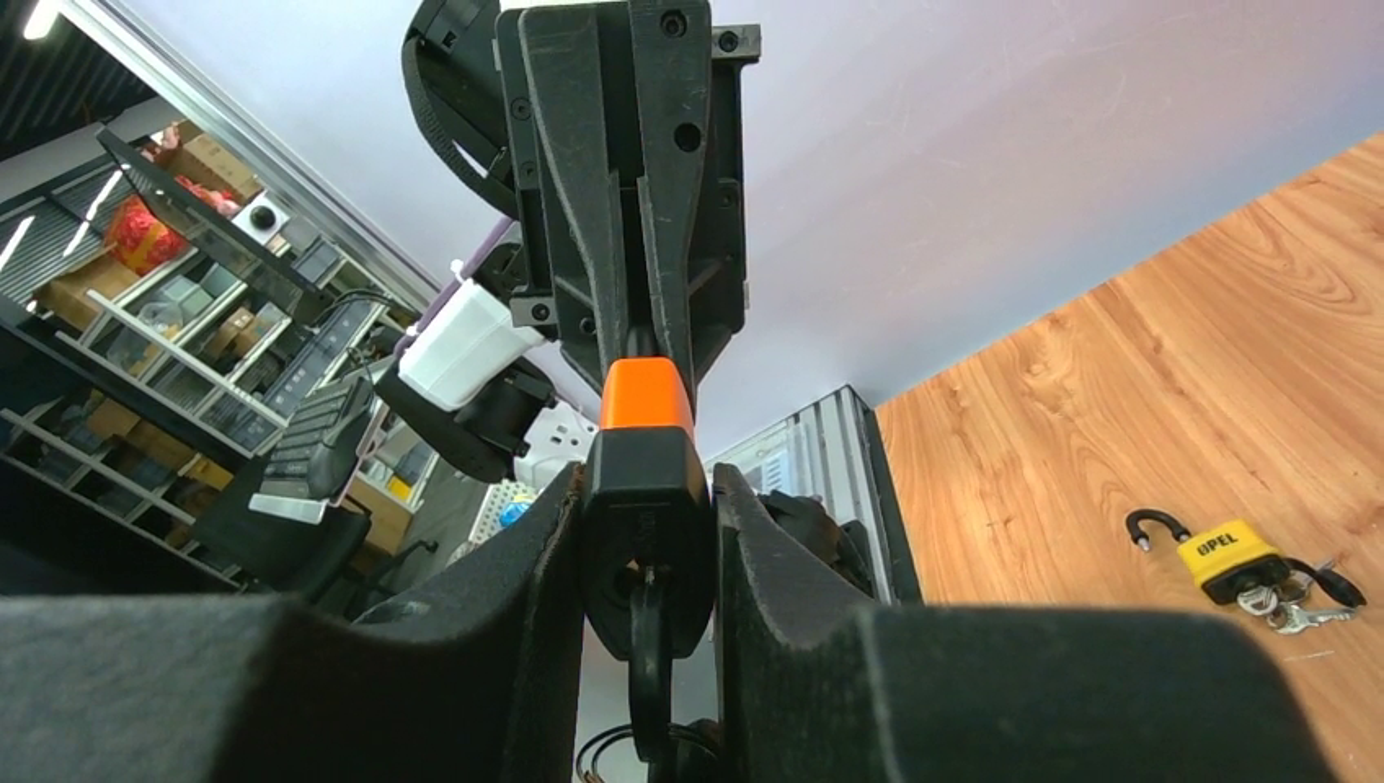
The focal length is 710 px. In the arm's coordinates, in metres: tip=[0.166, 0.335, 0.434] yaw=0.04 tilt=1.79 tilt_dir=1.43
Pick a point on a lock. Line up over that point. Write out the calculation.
Lock: at (1233, 561)
Spot straight below the gripper: below the image
Gap right in the image ≈ 0.131 m
Gap up in the image ≈ 0.183 m
Image right, in the arm's axes = (cos(yaw), sin(yaw)) = (cos(0.04), sin(0.04)) = (0.999, 0.040)
Image up, in the arm's axes = (-sin(yaw), cos(yaw)) = (-0.040, 0.999)
Move = gap right × image right + gap up × image up = 0.131 × (0.999, 0.040) + 0.183 × (-0.040, 0.999) = (0.124, 0.188) m
Target = tip + move = (0.166, 0.335) + (0.124, 0.188) = (0.290, 0.523) m
Distance to move = √(0.124² + 0.188²) = 0.225 m
Already lined up (within 0.02 m)? 0.225 ≥ 0.02, so no
